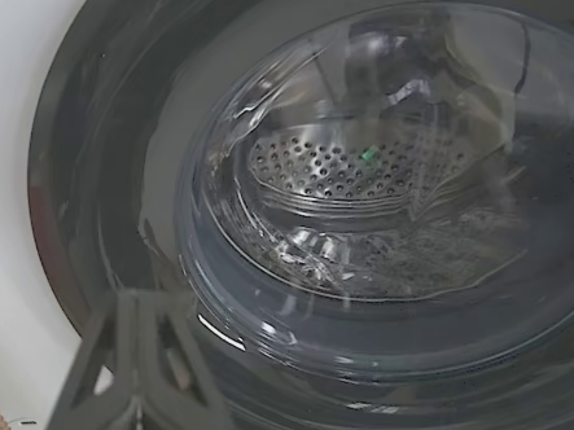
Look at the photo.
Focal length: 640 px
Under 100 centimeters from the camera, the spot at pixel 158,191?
Yes.
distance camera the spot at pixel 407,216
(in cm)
About 49.2 centimeters.
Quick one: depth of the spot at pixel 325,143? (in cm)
About 45.8 centimeters.
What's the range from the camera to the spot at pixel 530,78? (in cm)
About 42.0 centimeters.
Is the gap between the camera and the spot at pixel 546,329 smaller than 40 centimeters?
No.
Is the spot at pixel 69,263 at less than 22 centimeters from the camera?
No.
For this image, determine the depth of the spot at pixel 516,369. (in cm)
About 51.4 centimeters.
